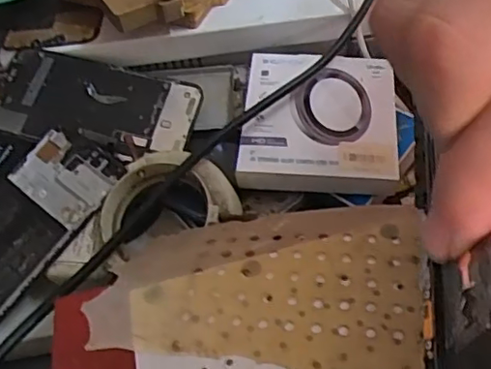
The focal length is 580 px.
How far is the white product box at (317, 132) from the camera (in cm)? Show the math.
Endpoints: (240, 131), (396, 131)
Physical size ≈ 10.9 cm
Apparent size = 396 - 240 = 156 px
Depth = focal length · physical size / apparent size = 580 · 10.9 / 156 = 40.5 cm
